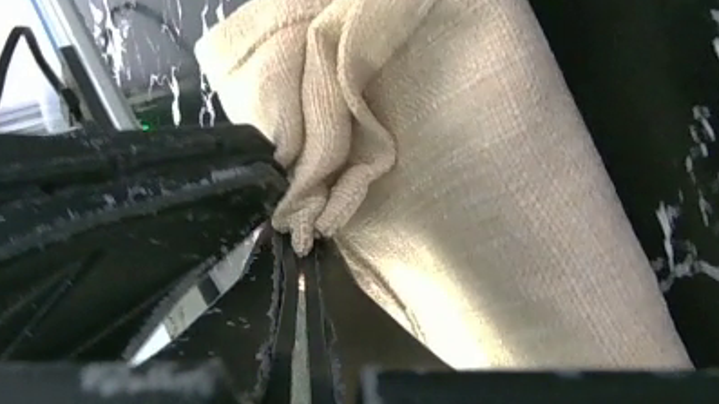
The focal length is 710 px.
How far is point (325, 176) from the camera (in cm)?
13.4
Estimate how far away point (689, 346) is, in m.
0.114
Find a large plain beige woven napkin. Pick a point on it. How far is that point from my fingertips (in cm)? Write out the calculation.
Where the fingertips would meet: at (301, 236), depth ≈ 14.9 cm
Large plain beige woven napkin: at (401, 80), depth ≈ 12.6 cm
Ahead = object depth - fingertip depth = 12.6 - 14.9 = -2.3 cm
Right of the fingertips ≈ 1.8 cm
Down from the fingertips ≈ -3.1 cm
Straight-line distance = sqrt(ahead^2 + right^2 + down^2) = sqrt((-2.3)^2 + 1.8^2 + (-3.1)^2) = 4.3 cm
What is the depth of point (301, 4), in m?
0.134
